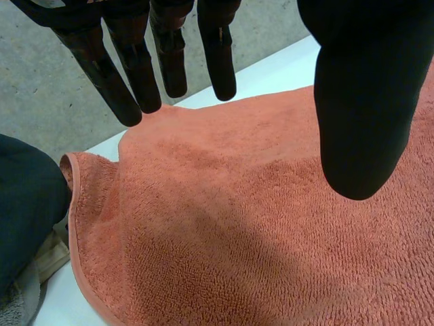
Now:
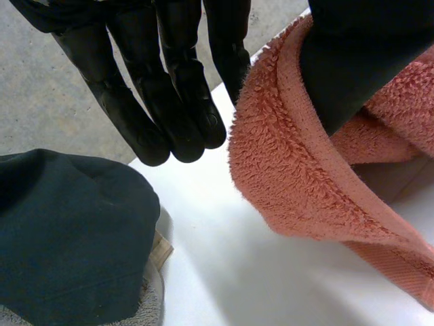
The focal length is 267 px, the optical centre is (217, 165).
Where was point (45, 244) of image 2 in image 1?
out of view
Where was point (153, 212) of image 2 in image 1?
[55, 211]
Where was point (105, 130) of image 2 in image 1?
[49, 118]
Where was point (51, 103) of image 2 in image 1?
out of view
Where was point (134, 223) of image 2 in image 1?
[21, 218]
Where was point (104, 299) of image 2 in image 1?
out of view
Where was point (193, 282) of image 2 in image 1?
[76, 300]
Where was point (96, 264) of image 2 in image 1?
out of view
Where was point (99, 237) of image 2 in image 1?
out of view
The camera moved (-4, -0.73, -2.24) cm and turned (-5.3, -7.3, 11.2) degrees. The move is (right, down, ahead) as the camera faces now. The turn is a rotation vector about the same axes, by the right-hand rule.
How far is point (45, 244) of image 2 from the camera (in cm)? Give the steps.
Same point in image 1: out of view, so can't triangulate
Estimated depth ≈ 22.0 cm
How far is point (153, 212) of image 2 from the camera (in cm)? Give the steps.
Same point in image 1: (55, 211)
Lens distortion: small
Without the rotation = (55, 211) rotated by (5.3, 7.3, -11.2) degrees = (109, 209)
Shift in x = 109 − 153 = -44 px
Pixels from centre = 109 − 217 = -108 px
Depth = (focal length × move right − pixels from centre × move ahead) / shift = (267 × (-4) − (-108) × (-2.24)) / (-44) = (-1068 − 241.92) / (-44) = -1309.92 / (-44) = 29.8 cm
